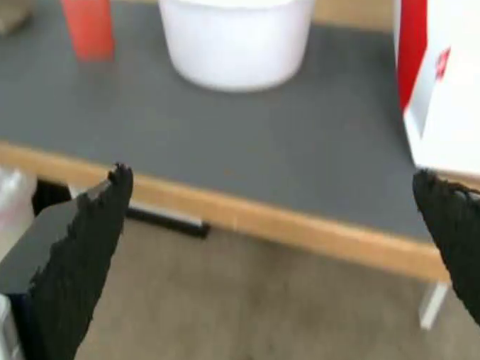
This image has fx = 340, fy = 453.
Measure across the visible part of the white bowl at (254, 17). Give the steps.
Real size ≈ 18.7 cm
Opposite edges: (161, 17), (312, 17)
Size in the image = 312 − 161 = 151 px
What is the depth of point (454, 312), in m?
1.188
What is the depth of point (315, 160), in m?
0.357
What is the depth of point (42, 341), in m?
0.072
